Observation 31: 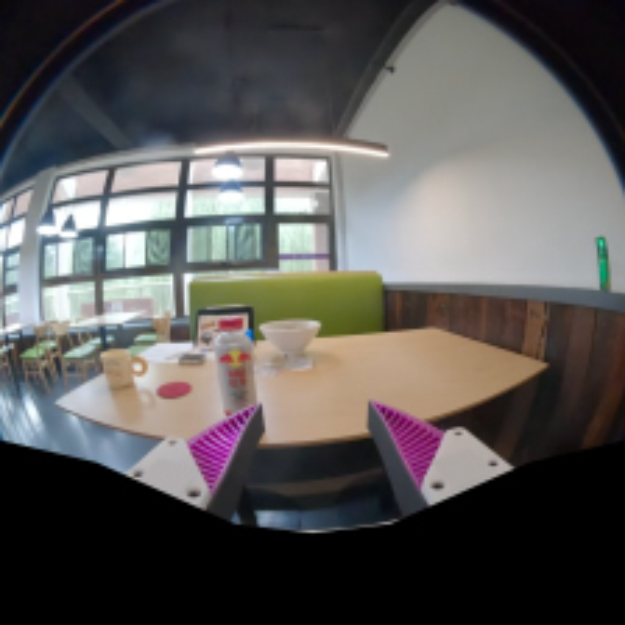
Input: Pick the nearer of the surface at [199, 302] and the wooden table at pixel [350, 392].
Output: the wooden table at pixel [350, 392]
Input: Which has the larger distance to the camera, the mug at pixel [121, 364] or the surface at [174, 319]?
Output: the surface at [174, 319]
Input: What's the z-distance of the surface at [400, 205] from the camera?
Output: 1.79 m
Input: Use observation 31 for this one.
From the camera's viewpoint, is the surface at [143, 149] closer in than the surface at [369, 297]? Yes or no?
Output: no
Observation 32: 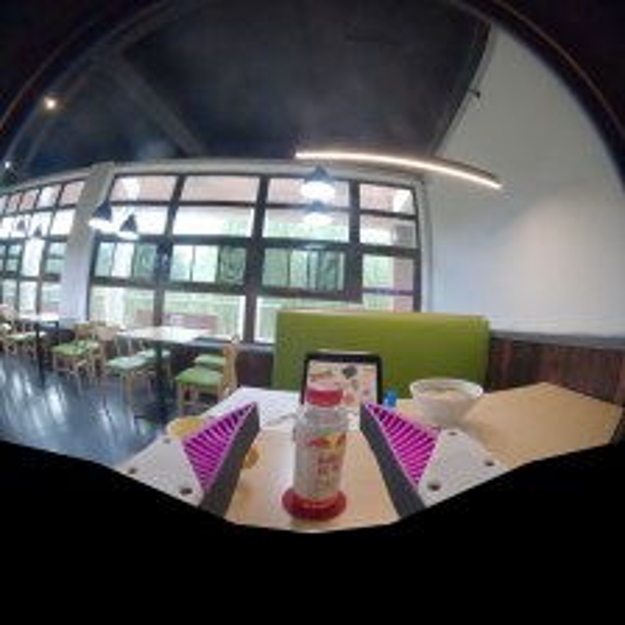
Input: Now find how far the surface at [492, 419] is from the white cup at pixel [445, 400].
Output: 0.22 m
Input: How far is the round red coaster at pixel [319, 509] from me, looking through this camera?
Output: 0.25 m
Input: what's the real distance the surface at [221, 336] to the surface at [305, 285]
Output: 1.34 m
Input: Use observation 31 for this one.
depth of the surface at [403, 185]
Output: 1.69 m
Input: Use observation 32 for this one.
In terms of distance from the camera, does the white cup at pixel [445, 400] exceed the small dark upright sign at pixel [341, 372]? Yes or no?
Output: no
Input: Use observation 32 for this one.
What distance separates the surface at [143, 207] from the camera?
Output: 2.93 m
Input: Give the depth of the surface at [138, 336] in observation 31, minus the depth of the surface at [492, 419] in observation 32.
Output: 2.05 m
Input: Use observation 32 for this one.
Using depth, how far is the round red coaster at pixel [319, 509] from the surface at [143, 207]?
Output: 4.30 m
